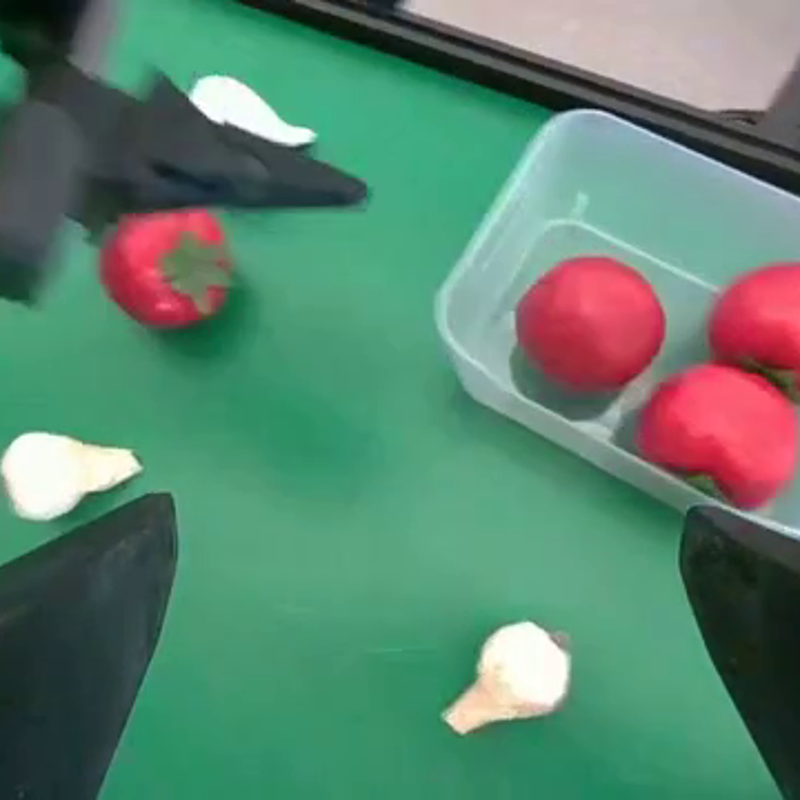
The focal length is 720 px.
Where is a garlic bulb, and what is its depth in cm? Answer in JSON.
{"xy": [516, 690], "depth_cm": 31.9}
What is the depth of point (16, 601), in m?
0.069
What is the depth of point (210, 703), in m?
0.361
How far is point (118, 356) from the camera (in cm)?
41.9
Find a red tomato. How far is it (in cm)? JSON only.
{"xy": [167, 265], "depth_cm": 36.4}
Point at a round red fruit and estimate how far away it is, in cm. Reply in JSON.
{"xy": [794, 321], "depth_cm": 31.8}
